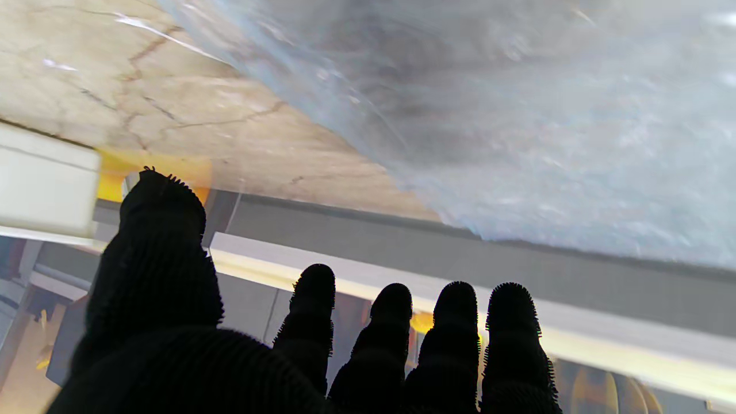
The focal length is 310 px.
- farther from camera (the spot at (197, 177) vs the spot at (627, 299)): the spot at (197, 177)
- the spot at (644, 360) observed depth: 0.361 m
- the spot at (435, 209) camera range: 0.388 m
